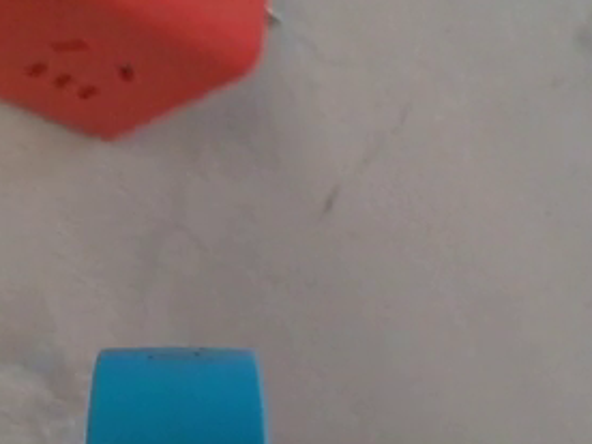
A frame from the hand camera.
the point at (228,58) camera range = 166 mm.
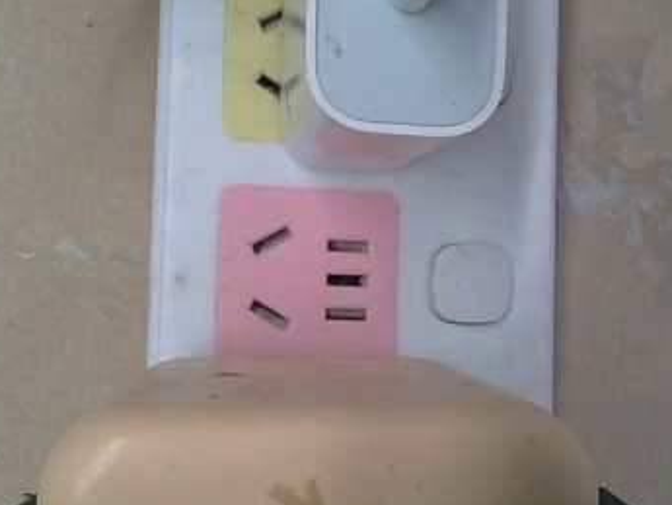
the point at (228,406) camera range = 78 mm.
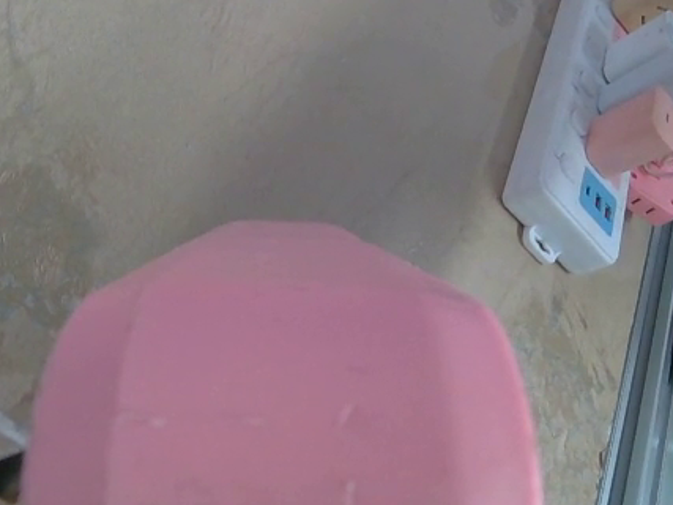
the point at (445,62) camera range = 392 mm.
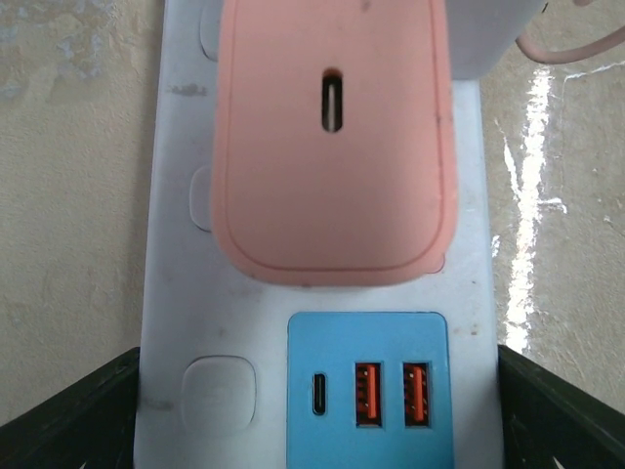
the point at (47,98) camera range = 144 mm.
